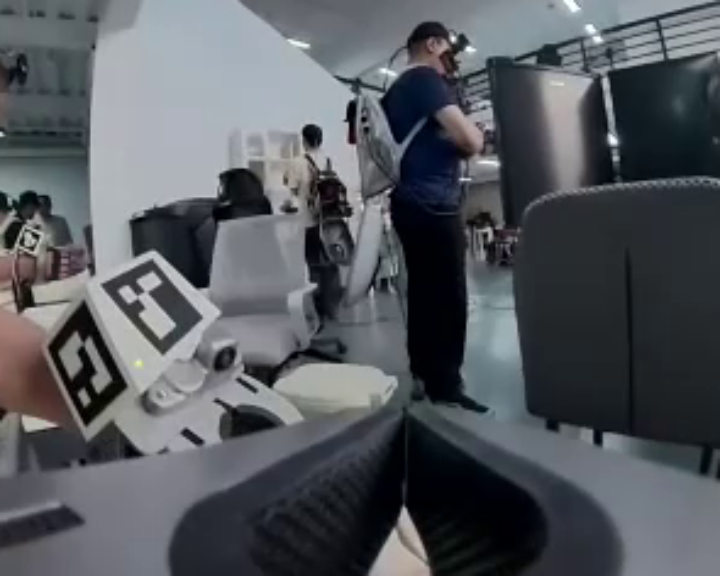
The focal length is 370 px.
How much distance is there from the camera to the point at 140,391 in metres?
0.164

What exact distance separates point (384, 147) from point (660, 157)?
892mm

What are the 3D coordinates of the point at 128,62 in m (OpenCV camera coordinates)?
(-1.722, -1.533, 2.149)

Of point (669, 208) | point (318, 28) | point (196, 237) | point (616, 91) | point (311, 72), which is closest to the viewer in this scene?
point (669, 208)

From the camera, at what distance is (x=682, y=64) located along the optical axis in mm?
696

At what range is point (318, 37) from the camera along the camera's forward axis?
24.181 ft

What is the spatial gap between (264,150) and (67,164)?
3.105 meters

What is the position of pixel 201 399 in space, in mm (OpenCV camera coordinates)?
(-96, 68, 218)

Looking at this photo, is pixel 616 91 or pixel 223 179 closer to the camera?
pixel 616 91

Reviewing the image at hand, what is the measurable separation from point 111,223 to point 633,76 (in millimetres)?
2956

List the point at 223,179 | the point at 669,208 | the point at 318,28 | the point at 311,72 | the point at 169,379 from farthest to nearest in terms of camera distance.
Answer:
the point at 318,28, the point at 311,72, the point at 223,179, the point at 669,208, the point at 169,379

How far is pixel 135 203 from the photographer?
8.074 ft

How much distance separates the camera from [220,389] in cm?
23.6

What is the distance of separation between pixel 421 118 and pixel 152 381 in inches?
48.69

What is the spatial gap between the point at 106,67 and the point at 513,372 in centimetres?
323.6

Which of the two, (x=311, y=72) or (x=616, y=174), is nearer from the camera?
(x=616, y=174)

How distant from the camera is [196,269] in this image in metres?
2.158

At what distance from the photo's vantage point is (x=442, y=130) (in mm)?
1190

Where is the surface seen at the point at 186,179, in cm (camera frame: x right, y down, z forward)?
(-157.0, -92.5, 309.0)

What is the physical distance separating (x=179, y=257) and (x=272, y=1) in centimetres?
668.3

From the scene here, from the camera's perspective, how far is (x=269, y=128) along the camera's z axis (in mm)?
3671

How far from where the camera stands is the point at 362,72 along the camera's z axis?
7.646 meters

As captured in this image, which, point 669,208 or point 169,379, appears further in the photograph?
point 669,208
